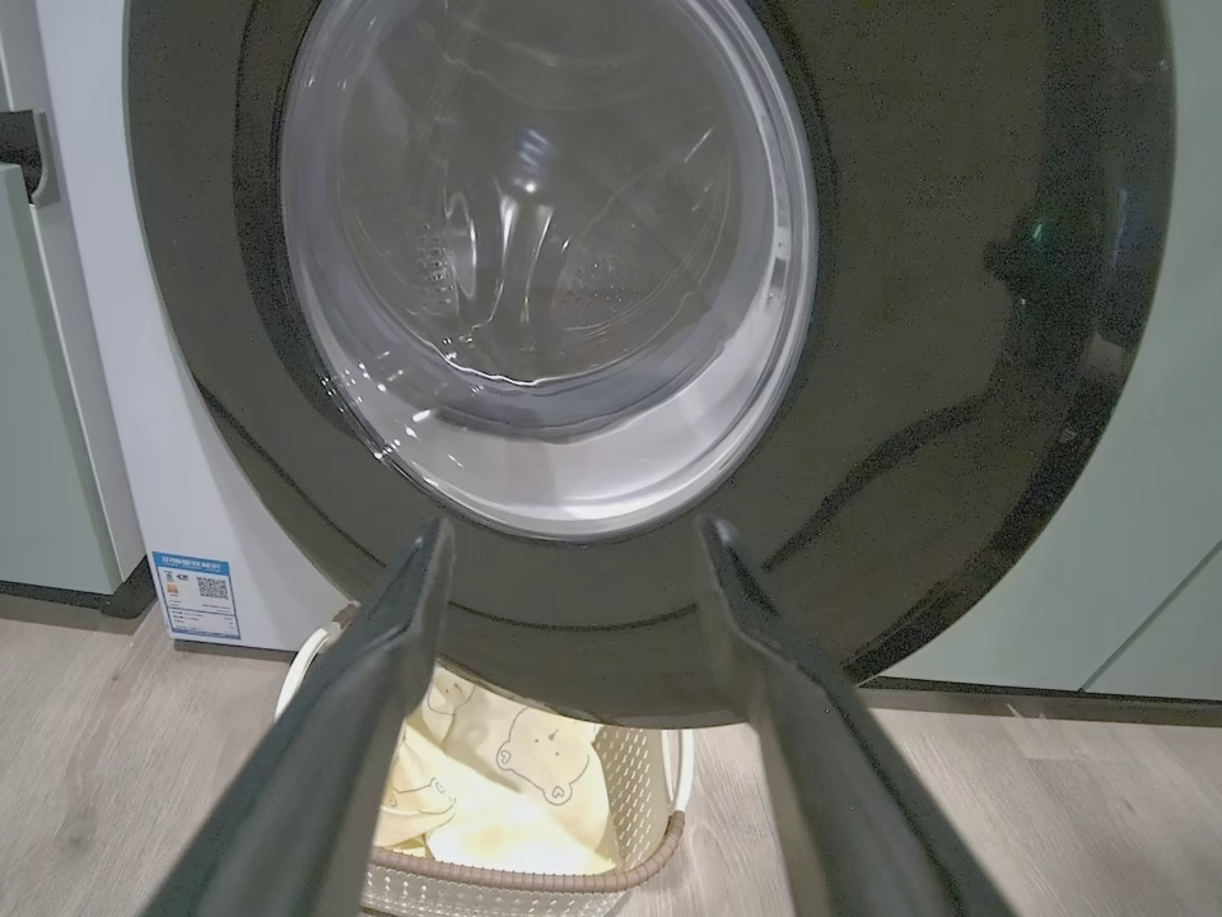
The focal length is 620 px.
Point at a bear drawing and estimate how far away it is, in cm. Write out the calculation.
Location: (545, 749)
Edge pixels: (509, 733), (581, 775)
Apparent size = √((581 − 509)² + (775 − 733)²) = 83 px
Actual size ≈ 6.7 cm
Depth = focal length × actual size / apparent size = 620 × 6.7 / 83 = 50.0 cm
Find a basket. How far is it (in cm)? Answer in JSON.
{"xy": [420, 887], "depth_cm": 40.2}
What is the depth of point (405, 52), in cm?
36.1
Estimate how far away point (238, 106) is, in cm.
34.4
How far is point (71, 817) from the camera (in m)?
0.500
